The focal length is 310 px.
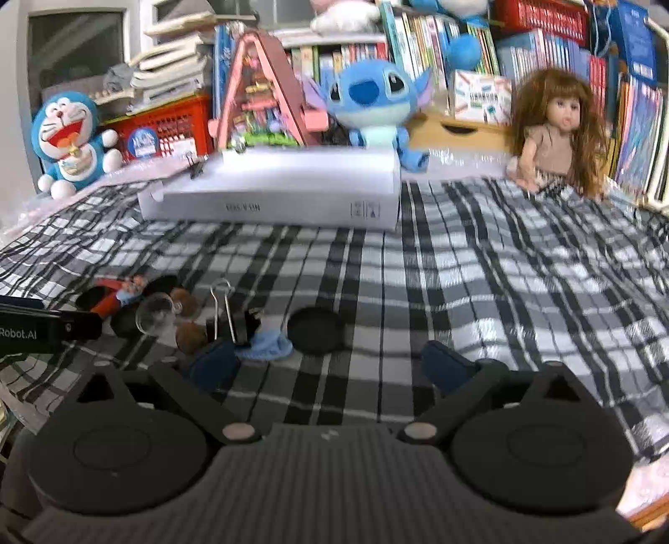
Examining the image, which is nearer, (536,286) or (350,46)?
(536,286)

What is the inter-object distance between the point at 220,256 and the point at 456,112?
0.51 m

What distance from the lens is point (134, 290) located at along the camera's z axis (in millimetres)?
207

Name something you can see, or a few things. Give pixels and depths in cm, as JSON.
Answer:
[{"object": "long white cardboard box", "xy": [271, 201], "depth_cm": 29.1}, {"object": "round black lid", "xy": [317, 329], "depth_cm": 18.4}]

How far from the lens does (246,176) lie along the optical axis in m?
0.44

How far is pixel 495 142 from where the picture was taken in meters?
0.51

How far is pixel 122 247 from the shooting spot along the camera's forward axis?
0.28 m

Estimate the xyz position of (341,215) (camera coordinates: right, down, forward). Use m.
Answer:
(0.010, -0.047, 0.286)

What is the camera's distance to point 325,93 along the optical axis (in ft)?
1.64

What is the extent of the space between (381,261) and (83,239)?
35.1cm

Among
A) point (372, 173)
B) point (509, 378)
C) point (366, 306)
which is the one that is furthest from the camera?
point (372, 173)

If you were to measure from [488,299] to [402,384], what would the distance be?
89 mm

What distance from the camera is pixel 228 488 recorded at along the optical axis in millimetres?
39

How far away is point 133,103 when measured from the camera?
53.7 centimetres

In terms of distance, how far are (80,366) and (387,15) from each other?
27.38 inches

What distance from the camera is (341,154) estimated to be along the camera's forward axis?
0.47 m

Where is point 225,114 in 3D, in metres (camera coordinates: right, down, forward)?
(-0.182, -0.263, 0.472)

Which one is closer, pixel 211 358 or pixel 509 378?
pixel 509 378
